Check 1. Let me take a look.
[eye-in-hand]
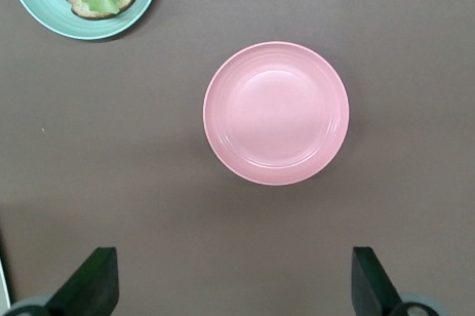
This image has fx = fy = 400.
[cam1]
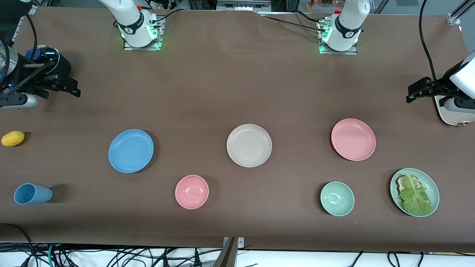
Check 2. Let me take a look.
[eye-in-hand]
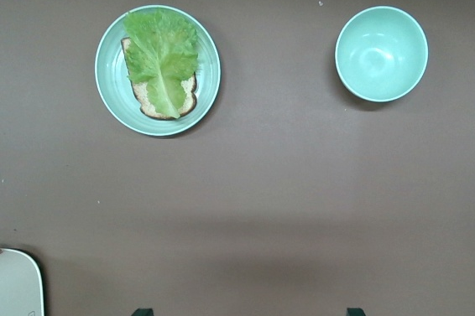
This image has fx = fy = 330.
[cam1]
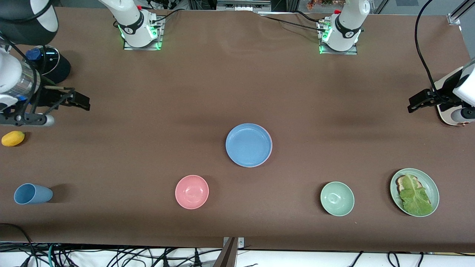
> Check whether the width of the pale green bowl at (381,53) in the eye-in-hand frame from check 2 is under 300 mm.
yes
